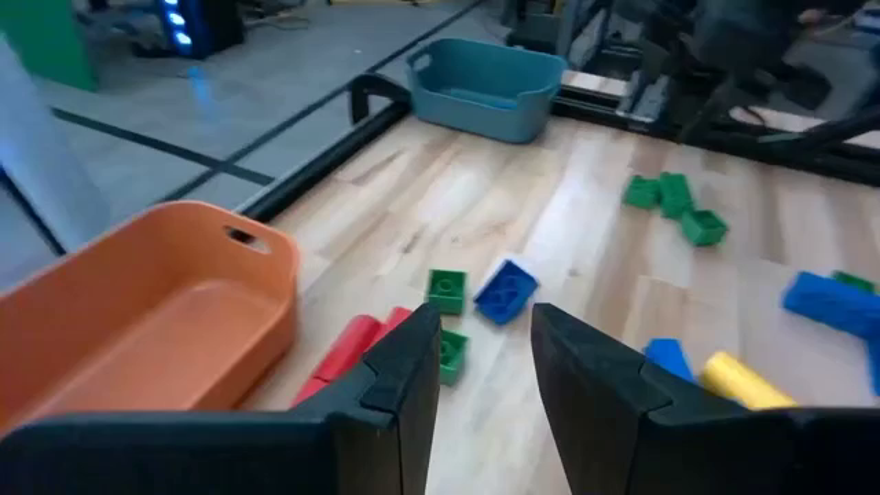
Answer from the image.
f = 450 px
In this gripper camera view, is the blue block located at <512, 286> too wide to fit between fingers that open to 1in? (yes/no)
yes
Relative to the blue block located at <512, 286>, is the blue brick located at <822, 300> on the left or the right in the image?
right
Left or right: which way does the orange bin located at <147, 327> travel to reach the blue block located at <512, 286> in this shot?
right
